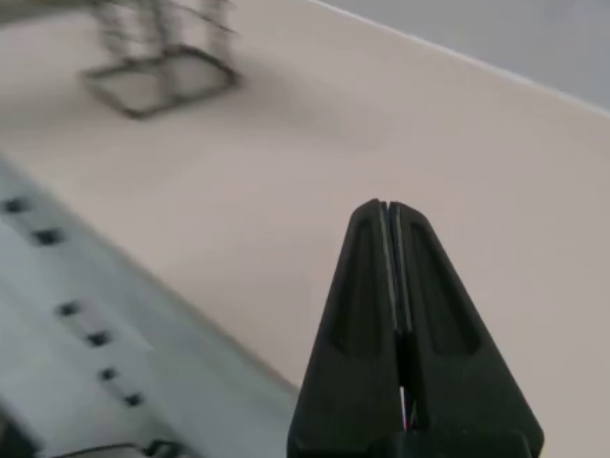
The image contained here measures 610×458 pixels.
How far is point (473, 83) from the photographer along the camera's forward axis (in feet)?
1.640

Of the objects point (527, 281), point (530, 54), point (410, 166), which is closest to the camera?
point (527, 281)

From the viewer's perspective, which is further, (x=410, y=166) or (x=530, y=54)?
(x=530, y=54)

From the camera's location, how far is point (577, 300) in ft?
1.022

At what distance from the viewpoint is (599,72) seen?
47.9 cm

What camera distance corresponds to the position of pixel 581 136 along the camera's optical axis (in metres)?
0.436

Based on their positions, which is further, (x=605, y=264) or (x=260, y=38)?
(x=260, y=38)

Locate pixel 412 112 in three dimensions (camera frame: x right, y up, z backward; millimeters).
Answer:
(113, 121, -459)

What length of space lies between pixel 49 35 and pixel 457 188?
1.592ft

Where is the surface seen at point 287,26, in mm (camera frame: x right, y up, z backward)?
(-21, 253, -569)

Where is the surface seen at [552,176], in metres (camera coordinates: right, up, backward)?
(0.229, 0.049, -0.394)

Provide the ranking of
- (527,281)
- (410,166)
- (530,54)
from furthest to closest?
(530,54) > (410,166) > (527,281)

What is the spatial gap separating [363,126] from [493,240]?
0.175m

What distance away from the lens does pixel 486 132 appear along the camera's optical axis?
1.433ft

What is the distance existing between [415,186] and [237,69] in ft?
0.823

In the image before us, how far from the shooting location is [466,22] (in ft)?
1.836

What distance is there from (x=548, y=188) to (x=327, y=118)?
221 millimetres

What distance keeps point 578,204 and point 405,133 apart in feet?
0.562

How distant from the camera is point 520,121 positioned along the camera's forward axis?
450mm

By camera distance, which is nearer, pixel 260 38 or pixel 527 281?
pixel 527 281

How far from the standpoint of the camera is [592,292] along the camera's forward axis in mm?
316

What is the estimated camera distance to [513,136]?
0.434 m

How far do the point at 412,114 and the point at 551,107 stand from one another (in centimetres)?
16.1
